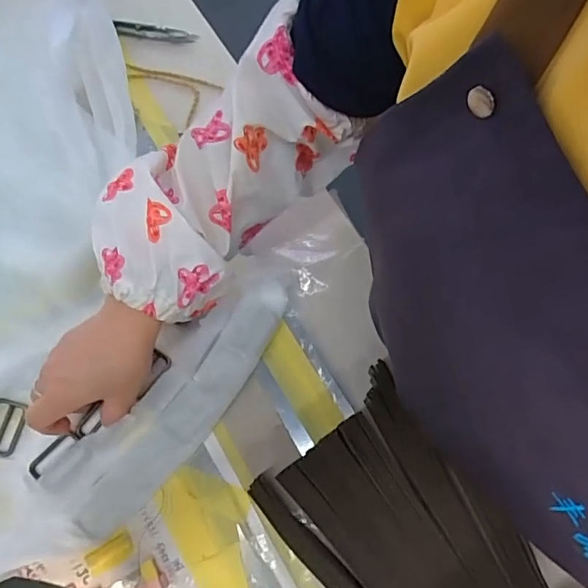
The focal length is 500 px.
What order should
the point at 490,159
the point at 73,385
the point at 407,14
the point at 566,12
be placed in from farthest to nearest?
1. the point at 73,385
2. the point at 407,14
3. the point at 490,159
4. the point at 566,12

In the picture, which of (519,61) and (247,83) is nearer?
(519,61)

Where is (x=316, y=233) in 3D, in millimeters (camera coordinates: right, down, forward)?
(22, -57, 475)

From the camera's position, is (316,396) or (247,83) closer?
(247,83)

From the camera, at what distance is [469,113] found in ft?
0.661

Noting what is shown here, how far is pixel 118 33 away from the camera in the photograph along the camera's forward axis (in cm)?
53.4

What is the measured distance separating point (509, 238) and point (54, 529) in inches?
14.86

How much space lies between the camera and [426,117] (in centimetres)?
21.5

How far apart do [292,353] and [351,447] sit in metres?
0.094

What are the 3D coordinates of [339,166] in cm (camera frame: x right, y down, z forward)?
(3.6, -10.0, 39.4)

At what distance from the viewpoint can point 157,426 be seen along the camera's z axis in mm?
407

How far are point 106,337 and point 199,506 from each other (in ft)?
0.512

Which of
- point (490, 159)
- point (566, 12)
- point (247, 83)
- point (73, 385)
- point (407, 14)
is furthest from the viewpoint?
point (73, 385)

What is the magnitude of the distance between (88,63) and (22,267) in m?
0.194

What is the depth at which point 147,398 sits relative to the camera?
1.359 ft

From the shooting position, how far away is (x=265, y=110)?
12.71 inches

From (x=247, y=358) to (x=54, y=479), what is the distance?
176mm

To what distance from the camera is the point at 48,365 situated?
362 millimetres

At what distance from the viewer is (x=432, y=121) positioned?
0.703ft

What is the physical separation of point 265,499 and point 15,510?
18.9 cm

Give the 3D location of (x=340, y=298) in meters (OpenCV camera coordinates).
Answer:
(0.042, 0.004, 0.445)

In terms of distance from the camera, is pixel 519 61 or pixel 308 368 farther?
pixel 308 368

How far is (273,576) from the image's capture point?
385 mm
